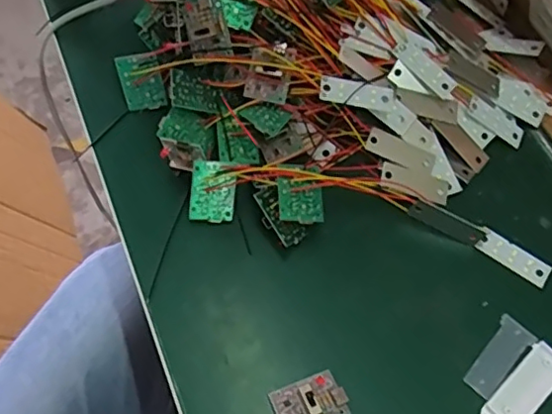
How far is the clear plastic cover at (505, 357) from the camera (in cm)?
31.9
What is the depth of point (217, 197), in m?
0.339
